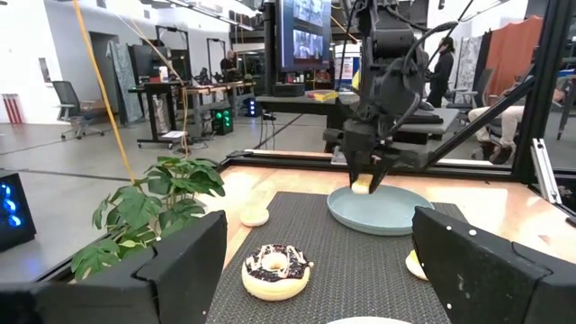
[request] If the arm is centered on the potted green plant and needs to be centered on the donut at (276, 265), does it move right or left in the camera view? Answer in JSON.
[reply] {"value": "right"}
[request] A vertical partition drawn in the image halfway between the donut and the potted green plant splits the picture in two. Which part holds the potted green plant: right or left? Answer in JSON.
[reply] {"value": "left"}
